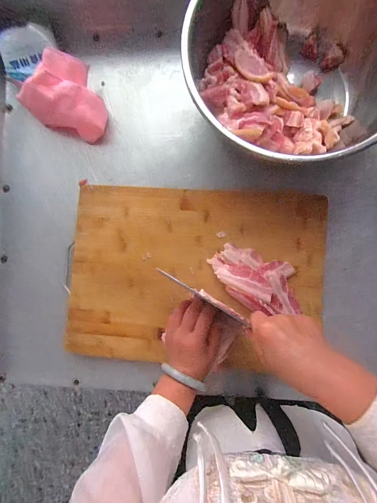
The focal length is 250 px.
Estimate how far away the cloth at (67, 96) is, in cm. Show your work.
Opposite edges: (22, 84), (106, 127)
True span ≈ 17.4 cm
Span in pixels = √((106 - 22)² + (127 - 84)²) = 94 px
Depth = focal length · true span / span in pixels = 250 · 17.4 / 94 = 46.3 cm
